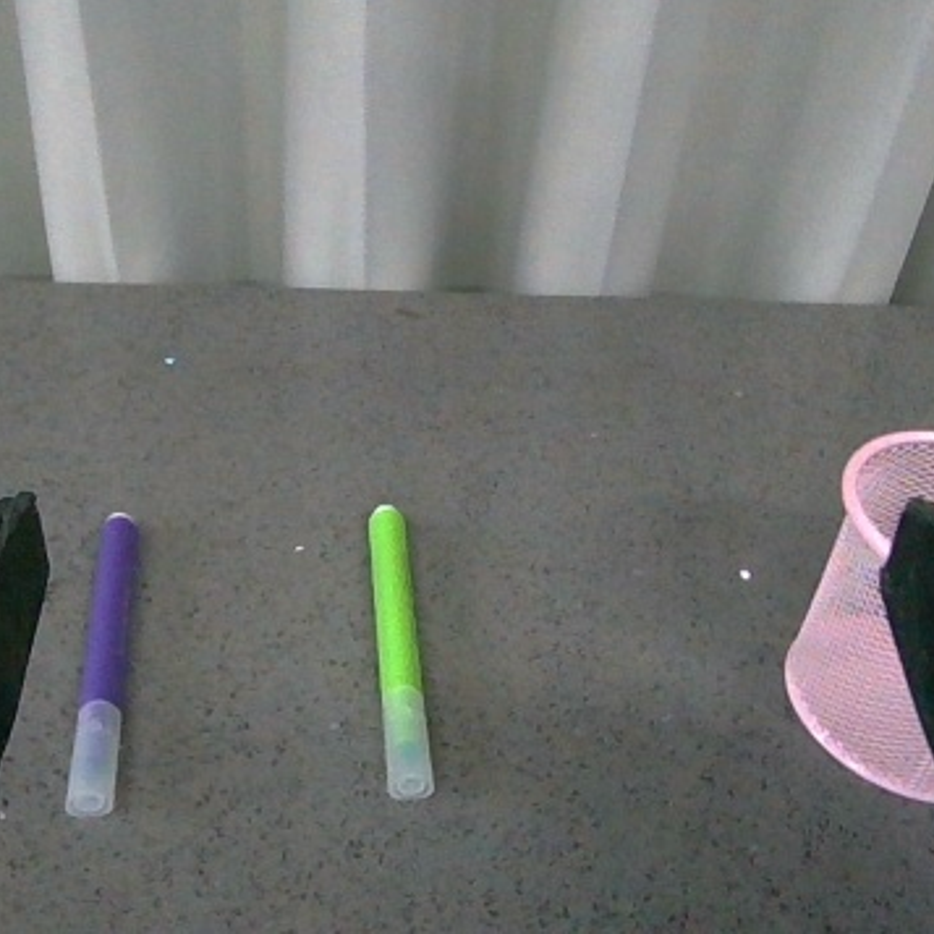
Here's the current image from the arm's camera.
**Suppose a camera move to centre the purple pen at pixel (x=90, y=796) is too small. Which side of centre will the purple pen at pixel (x=90, y=796) still be on, left or right?
1. left 2. right**
1. left

**If I put my fingers on the right side of the purple pen at pixel (x=90, y=796), from the camera's view, are they between the purple pen at pixel (x=90, y=796) and the lime-green pen at pixel (x=388, y=529)?
1. no 2. yes**
2. yes

